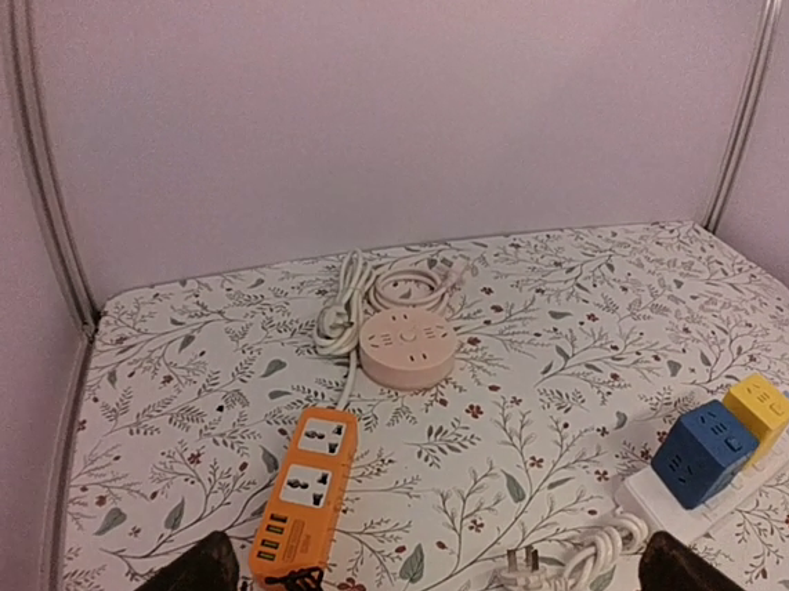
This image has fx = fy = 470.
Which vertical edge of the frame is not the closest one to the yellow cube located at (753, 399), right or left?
Left
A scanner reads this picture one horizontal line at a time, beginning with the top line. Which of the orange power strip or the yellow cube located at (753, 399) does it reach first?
The yellow cube
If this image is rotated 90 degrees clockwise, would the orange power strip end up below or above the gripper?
Above
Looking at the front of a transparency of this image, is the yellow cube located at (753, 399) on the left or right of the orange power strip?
Right
